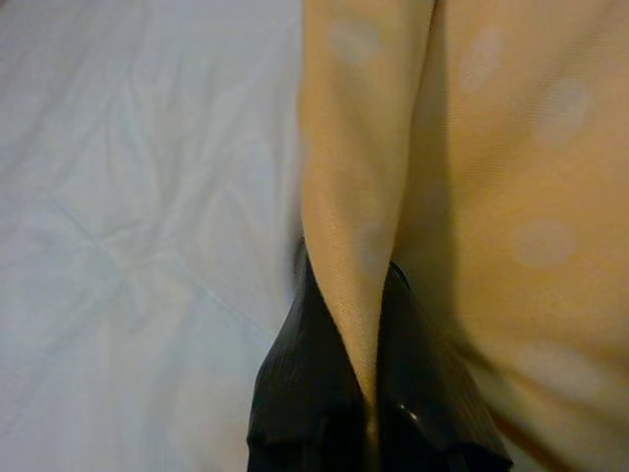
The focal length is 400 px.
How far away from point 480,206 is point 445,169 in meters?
0.011

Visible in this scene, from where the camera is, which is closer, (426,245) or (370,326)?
(370,326)

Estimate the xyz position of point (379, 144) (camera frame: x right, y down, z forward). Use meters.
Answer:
(0.012, -0.017, 0.076)

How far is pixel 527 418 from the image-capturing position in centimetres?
7.2

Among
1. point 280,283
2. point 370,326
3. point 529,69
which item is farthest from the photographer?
point 280,283

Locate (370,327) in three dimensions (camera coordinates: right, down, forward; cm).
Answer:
(0.8, 1.4, 6.1)

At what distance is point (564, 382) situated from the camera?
0.069 m

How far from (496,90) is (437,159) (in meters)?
0.018

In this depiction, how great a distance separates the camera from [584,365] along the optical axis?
0.222 ft

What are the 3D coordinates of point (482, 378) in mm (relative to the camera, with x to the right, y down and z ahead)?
(32, 27, 76)

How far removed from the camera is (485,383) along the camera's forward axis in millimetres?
76

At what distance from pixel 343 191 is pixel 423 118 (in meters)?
0.037

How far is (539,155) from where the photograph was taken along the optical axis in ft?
0.258

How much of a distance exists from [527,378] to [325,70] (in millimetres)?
70

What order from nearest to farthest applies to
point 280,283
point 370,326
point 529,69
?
point 370,326, point 529,69, point 280,283

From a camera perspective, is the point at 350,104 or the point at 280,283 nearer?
the point at 350,104

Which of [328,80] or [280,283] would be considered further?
[280,283]

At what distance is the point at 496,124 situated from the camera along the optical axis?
0.083 m

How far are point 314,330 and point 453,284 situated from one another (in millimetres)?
36

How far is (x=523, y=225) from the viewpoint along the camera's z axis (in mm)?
78

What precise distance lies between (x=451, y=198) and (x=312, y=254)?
0.120 feet

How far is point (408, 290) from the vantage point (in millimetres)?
70

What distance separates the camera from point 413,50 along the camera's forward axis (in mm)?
87
